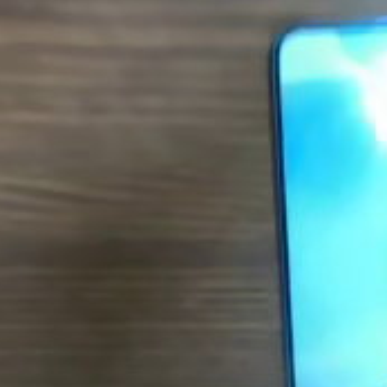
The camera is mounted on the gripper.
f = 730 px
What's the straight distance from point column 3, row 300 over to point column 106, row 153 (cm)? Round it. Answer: 6 cm
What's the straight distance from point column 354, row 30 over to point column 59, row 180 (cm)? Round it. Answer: 10 cm
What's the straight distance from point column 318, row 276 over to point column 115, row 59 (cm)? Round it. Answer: 9 cm
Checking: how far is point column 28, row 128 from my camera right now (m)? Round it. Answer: 0.24 m
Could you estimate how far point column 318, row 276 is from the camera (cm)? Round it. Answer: 22 cm
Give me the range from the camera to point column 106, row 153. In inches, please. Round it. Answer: 9 in
